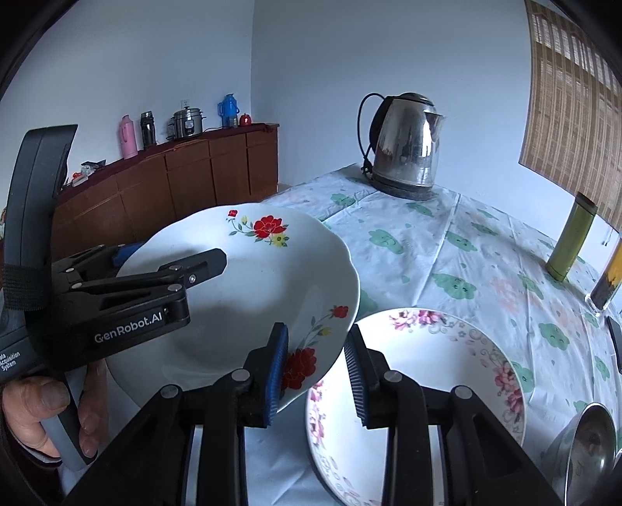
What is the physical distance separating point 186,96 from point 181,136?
1.750 feet

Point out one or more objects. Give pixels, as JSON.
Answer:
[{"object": "steel bowl", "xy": [591, 452]}]

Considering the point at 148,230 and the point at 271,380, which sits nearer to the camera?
the point at 271,380

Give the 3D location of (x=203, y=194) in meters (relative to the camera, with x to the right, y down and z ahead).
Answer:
(-0.912, -0.607, 1.762)

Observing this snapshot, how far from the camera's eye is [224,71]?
5.369 ft

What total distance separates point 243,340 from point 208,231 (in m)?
0.097

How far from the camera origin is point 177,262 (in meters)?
0.125

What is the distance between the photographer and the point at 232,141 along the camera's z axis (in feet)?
5.738

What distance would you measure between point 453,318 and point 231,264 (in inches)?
7.57

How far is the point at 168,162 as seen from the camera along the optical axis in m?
1.375

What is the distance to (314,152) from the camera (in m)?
2.026

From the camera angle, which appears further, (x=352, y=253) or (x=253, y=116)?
(x=253, y=116)

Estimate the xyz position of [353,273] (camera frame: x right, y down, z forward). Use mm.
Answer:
(23, 3, 136)

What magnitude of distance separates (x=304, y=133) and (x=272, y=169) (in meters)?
0.538

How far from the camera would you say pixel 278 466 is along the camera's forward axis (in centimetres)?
11.9

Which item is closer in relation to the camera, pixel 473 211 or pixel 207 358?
pixel 207 358

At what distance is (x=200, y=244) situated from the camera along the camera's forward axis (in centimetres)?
18.2

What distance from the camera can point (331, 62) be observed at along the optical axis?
1425 mm
